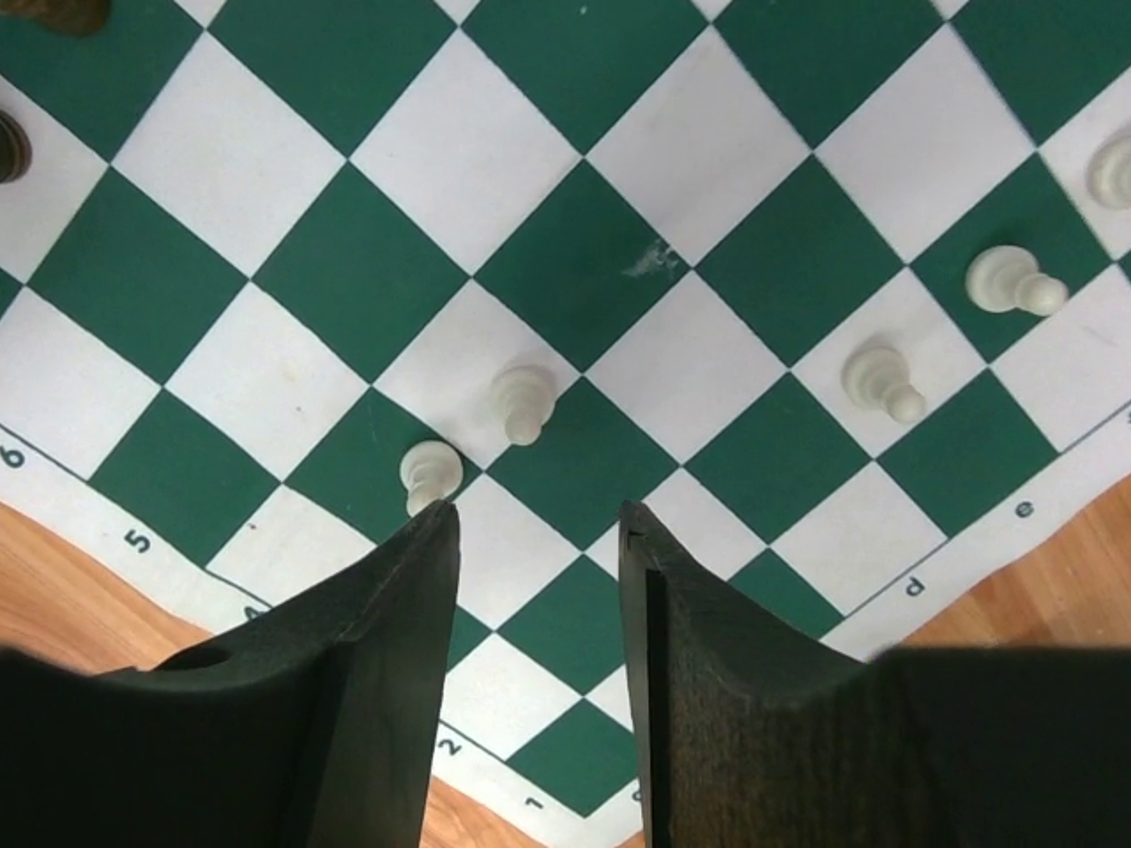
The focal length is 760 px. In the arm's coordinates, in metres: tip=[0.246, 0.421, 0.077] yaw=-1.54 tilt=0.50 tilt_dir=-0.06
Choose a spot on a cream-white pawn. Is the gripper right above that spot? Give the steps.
Cream-white pawn: at (525, 389)
Spot straight below the gripper: (535, 436)
Error right in the picture ≈ -0.002 m
Error up in the picture ≈ 0.011 m
Picture right, in the arm's axes = (cos(yaw), sin(yaw)) = (cos(-1.54), sin(-1.54)) = (0.031, -1.000)
Picture up, in the arm's axes = (-sin(yaw), cos(yaw)) = (1.000, 0.031)
Move = error right * picture right + error up * picture up = -0.002 * (0.031, -1.000) + 0.011 * (1.000, 0.031) = (0.011, 0.002) m
Target = tip + move = (0.246, 0.421) + (0.011, 0.002) = (0.257, 0.423) m
Distance to move = sqrt(0.011^2 + 0.002^2) = 0.011 m
Lined up (within 0.02 m)? 0.011 < 0.02, so yes
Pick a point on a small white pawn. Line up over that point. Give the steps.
Small white pawn: at (873, 378)
Spot straight below the gripper: (535, 436)
Error right in the picture ≈ 0.083 m
Error up in the picture ≈ 0.014 m
Picture right, in the arm's axes = (cos(yaw), sin(yaw)) = (cos(-1.54), sin(-1.54)) = (0.031, -1.000)
Picture up, in the arm's axes = (-sin(yaw), cos(yaw)) = (1.000, 0.031)
Move = error right * picture right + error up * picture up = 0.083 * (0.031, -1.000) + 0.014 * (1.000, 0.031) = (0.017, -0.083) m
Target = tip + move = (0.246, 0.421) + (0.017, -0.083) = (0.263, 0.338) m
Distance to move = sqrt(0.017^2 + (-0.083)^2) = 0.085 m
Lined up before the move (within 0.02 m)? 0.085 >= 0.02, so no
